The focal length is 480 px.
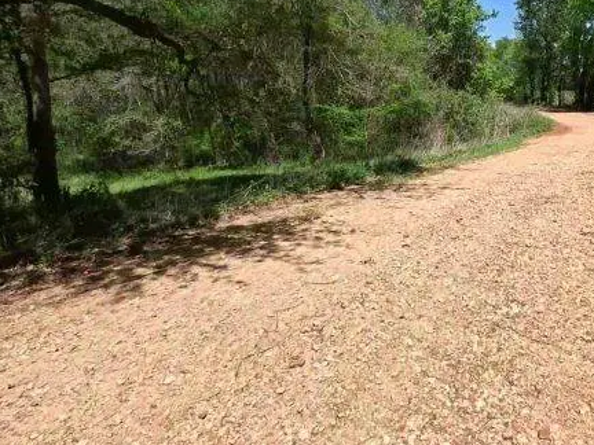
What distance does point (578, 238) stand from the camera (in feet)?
16.1

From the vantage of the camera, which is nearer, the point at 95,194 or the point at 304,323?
the point at 304,323

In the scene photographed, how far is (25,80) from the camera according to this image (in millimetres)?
10190

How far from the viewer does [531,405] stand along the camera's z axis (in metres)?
2.54

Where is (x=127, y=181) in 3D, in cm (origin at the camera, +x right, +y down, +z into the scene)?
(-576, -139, 1729)

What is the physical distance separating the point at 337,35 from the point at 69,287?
1121cm

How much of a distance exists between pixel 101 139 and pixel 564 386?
720 inches

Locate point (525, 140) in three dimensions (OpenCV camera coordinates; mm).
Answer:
(7532, -2698, 15105)

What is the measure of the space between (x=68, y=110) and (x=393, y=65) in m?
11.4

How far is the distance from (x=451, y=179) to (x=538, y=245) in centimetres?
466

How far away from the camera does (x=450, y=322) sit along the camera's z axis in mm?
3488

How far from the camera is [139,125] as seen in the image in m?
17.9

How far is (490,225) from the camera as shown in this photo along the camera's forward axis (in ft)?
18.7

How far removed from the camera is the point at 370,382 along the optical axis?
2927 mm

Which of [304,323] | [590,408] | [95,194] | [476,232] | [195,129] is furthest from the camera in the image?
[195,129]

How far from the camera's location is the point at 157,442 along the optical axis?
269 cm

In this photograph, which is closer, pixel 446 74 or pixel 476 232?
pixel 476 232

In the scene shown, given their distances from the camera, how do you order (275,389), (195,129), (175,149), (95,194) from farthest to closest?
(175,149) > (195,129) > (95,194) > (275,389)

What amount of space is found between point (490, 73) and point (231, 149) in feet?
43.4

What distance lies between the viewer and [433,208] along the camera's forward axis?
274 inches

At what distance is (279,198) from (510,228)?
4.18 meters

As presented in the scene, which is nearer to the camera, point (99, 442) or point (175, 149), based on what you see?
point (99, 442)

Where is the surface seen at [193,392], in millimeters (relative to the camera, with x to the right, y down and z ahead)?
(-634, 1054, 3065)
